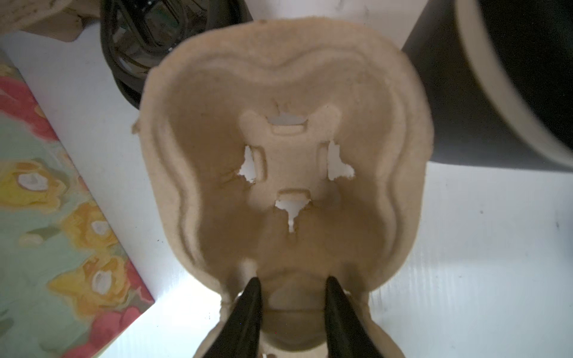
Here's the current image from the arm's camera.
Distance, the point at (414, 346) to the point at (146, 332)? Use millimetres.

Approx. 196 mm.

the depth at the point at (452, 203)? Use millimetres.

Approx. 139 mm.

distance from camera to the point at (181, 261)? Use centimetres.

Approx. 8 cm.

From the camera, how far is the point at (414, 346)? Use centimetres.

Approx. 14 cm.

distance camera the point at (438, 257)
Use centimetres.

Approx. 14 cm.

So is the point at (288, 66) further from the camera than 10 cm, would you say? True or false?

False.

